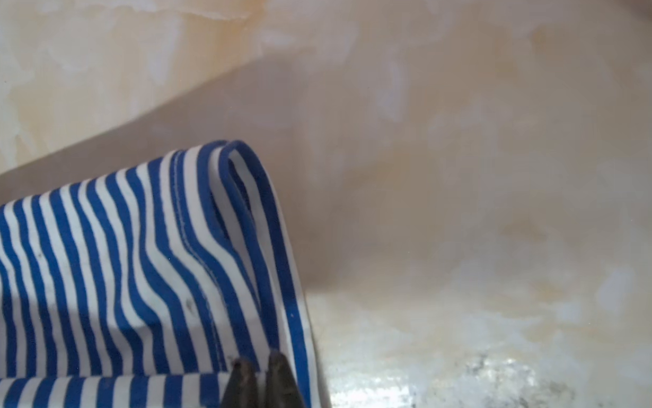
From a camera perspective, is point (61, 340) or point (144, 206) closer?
point (144, 206)

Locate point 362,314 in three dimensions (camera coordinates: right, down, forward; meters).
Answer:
(0.011, 0.035, 0.131)

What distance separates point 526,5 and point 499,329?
9.3 centimetres

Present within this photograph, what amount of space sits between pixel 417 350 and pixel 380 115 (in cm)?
7.5

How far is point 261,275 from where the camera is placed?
0.386 ft

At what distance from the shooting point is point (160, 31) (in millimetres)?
121

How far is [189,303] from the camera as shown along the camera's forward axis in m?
0.122

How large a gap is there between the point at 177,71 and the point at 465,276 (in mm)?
119

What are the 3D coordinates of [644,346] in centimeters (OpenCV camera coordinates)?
(8.9, 3.7, 12.5)

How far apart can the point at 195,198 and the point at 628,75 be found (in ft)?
0.421

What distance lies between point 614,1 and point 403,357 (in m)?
0.116

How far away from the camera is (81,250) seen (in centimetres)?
12.7

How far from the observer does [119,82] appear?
4.92 inches

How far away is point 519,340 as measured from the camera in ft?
0.420

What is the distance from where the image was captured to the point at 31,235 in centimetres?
12.8

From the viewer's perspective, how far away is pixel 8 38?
126mm

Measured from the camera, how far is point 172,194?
0.362ft

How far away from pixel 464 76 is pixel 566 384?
94 mm

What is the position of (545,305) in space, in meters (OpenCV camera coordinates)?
(0.064, 0.028, 0.126)
